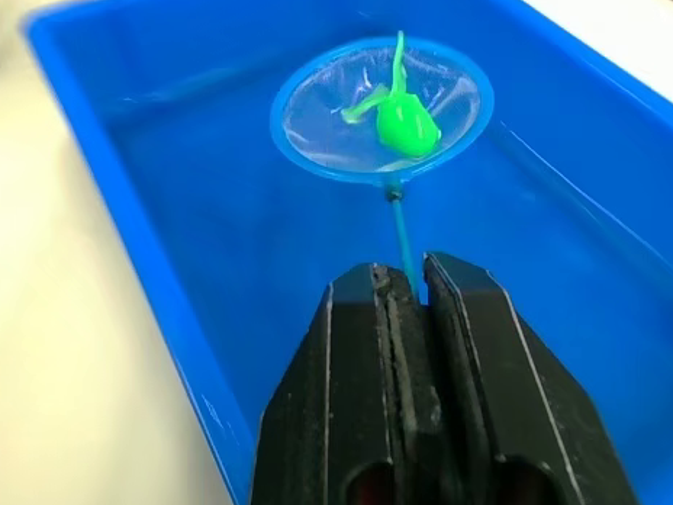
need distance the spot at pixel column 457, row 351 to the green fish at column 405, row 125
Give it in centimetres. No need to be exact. approx 12 cm
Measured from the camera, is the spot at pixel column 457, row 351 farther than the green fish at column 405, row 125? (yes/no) no
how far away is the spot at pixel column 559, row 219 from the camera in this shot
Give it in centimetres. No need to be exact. It's roughly 24 cm from the lens.
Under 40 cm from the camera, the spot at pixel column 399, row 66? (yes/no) yes
